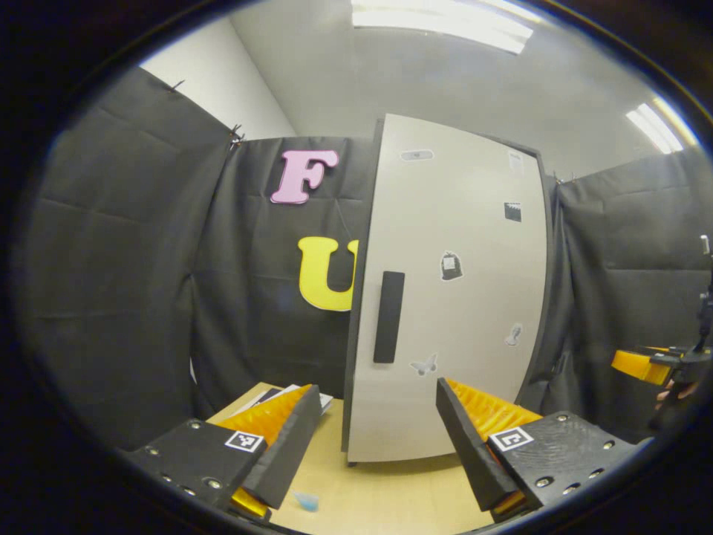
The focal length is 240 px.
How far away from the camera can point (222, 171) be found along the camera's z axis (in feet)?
3.669

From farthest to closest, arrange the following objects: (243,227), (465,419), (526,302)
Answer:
(243,227)
(526,302)
(465,419)

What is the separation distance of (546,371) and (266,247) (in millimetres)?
1695

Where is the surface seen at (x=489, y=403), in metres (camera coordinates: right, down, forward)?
(0.072, 0.086, 0.096)

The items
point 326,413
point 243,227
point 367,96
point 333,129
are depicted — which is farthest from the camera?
point 333,129

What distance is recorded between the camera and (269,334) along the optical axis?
1.025m

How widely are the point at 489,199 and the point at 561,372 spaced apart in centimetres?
131.1

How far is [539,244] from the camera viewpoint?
0.449 metres

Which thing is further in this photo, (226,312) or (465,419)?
(226,312)

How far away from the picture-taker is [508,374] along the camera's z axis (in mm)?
412

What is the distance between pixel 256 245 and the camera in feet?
3.543

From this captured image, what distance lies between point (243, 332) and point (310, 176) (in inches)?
36.72

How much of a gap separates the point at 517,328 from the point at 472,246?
237 mm

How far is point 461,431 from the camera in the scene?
0.079 meters

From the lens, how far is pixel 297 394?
0.132 meters

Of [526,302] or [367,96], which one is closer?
[526,302]

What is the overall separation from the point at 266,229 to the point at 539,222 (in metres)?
1.101

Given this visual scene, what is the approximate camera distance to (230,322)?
1.007m

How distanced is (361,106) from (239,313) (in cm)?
250.0

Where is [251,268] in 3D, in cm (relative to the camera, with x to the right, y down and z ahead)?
(-50.6, 0.5, 106.6)

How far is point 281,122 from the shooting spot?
86.53 inches

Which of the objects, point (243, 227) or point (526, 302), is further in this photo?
point (243, 227)

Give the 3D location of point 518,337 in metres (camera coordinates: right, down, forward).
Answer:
(0.360, 0.181, 0.424)
